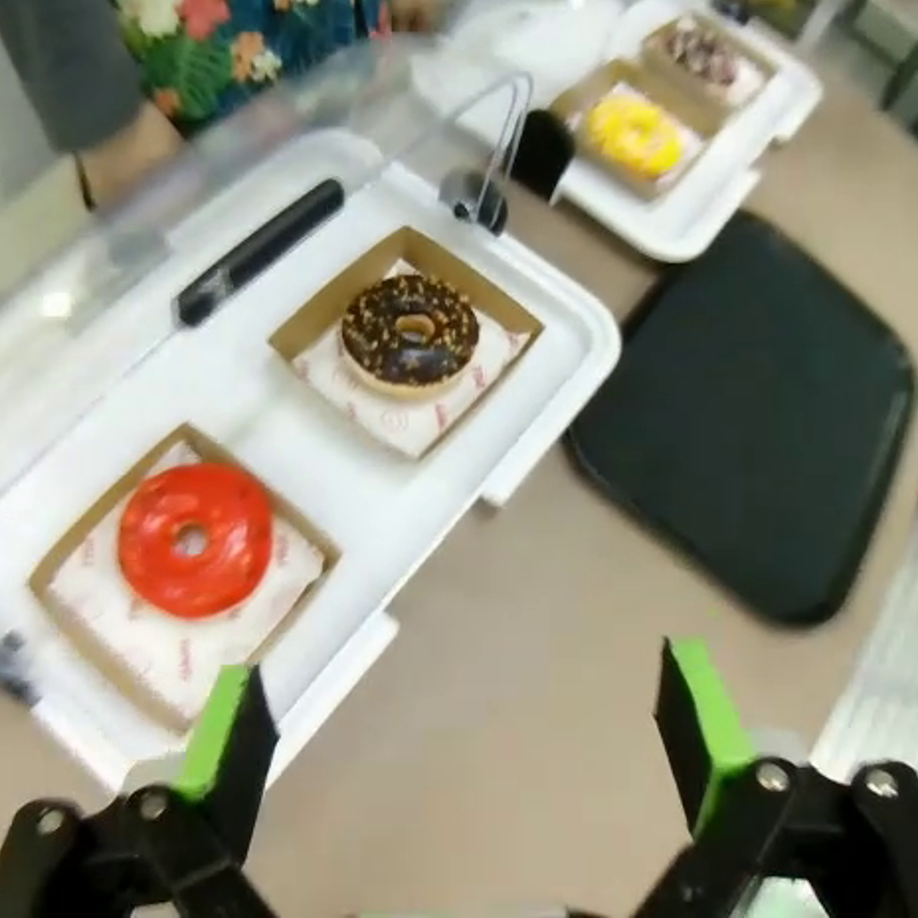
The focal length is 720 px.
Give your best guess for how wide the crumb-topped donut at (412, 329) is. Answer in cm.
Best guess: 9.1 cm.
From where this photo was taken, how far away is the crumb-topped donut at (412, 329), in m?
0.481 m.
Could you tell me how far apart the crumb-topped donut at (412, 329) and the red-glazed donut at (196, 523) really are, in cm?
Approximately 19.4 cm.
